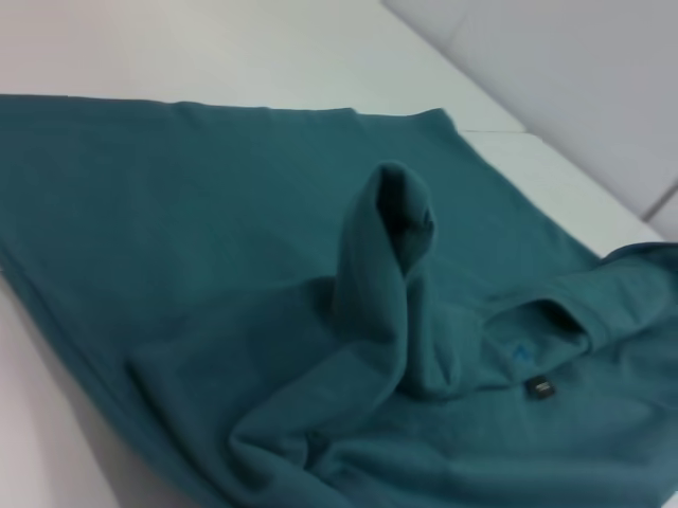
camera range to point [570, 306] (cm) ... 46
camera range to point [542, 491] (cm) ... 34
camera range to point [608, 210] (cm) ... 79
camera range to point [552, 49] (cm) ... 87
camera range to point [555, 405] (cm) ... 41
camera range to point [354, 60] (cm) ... 76
